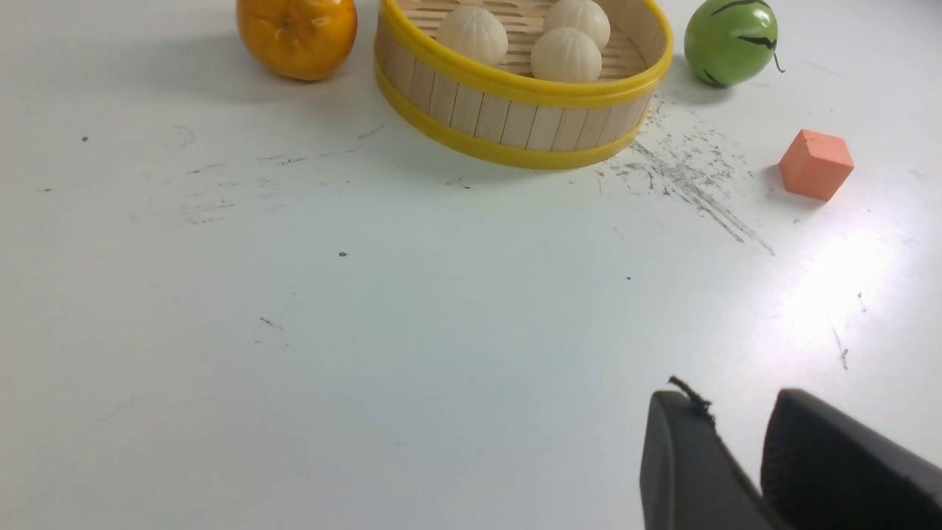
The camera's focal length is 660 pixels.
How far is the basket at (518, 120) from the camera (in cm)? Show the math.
Physical span: about 20.0 cm
Edge pixels: (378, 84), (657, 84)
Apparent span = 657 - 378 = 279 px
Distance = focal length * physical span / apparent span = 660 * 20.0 / 279 = 47.3 cm
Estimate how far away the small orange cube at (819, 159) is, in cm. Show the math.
Physical span: about 5.1 cm
Edge pixels: (797, 194), (835, 136)
Apparent span = sqrt((835 - 797)^2 + (194 - 136)^2) = 69 px
Distance = focal length * physical span / apparent span = 660 * 5.1 / 69 = 48.8 cm
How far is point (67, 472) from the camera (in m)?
0.281
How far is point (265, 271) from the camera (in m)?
0.369
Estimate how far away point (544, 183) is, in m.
0.465
